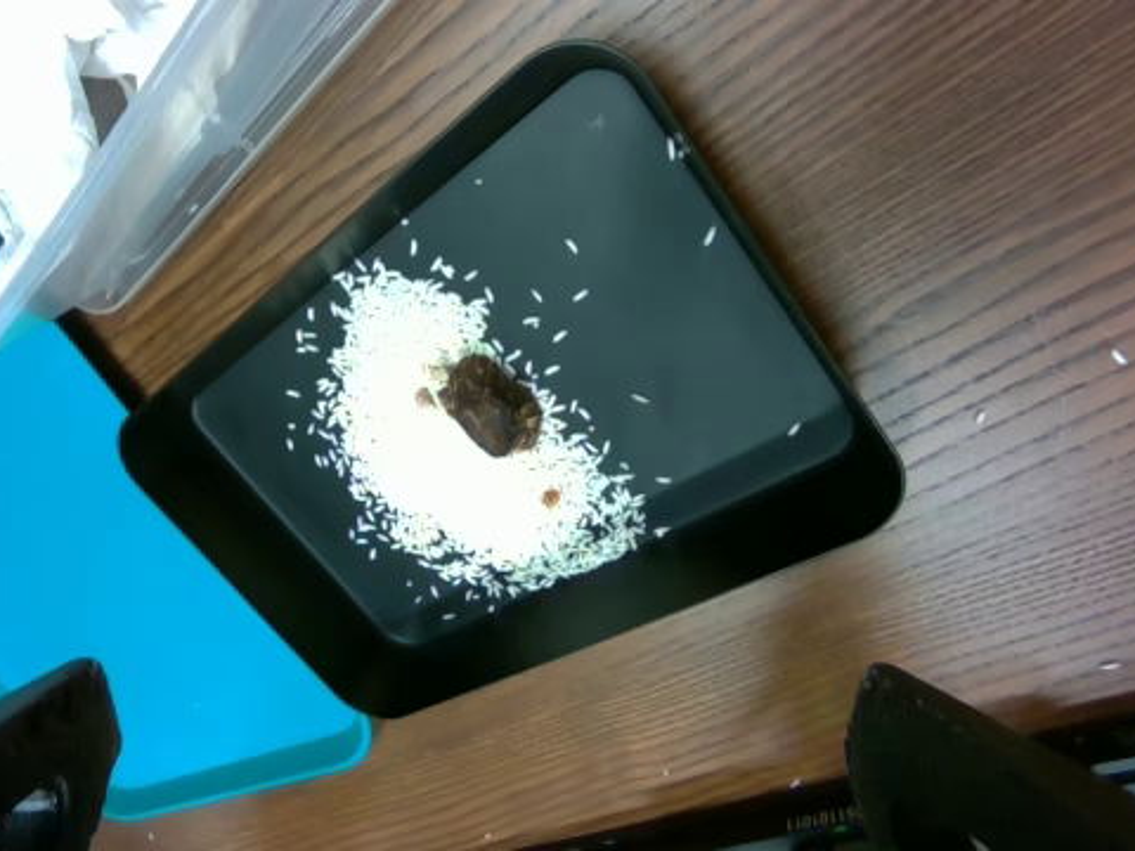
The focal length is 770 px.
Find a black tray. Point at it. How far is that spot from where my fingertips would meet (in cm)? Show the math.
Where the fingertips would meet: pixel (476, 704), depth ≈ 9.5 cm
Black tray: pixel (566, 164), depth ≈ 26.3 cm
Forward = object depth - fingertip depth = 26.3 - 9.5 = 16.8 cm
Right of the fingertips ≈ 3.0 cm
Down from the fingertips ≈ -12.3 cm
Straight-line distance = sqrt(forward^2 + right^2 + down^2) = sqrt(16.8^2 + 3.0^2 + (-12.3)^2) = 21.0 cm
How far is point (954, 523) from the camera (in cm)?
28.6
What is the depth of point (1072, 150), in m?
0.223
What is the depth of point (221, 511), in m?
0.364
